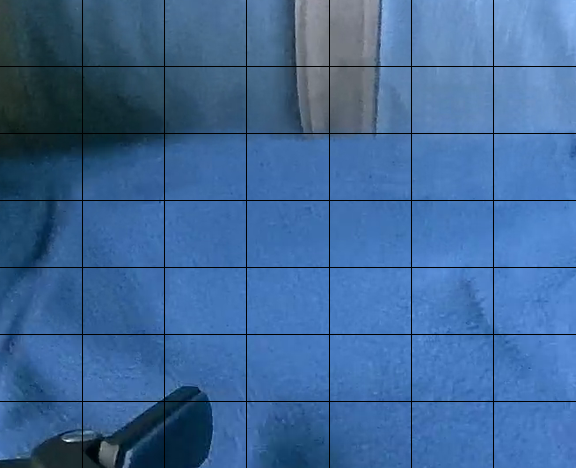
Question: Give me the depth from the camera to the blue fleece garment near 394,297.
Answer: 164 millimetres

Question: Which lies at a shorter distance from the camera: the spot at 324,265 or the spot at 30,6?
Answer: The spot at 324,265

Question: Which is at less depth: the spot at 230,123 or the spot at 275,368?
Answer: The spot at 275,368

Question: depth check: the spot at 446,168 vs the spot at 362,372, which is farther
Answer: The spot at 446,168

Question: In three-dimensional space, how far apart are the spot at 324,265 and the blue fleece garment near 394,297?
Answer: 22 millimetres

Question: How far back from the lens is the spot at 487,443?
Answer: 132 millimetres

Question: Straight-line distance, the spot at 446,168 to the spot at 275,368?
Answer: 87 millimetres

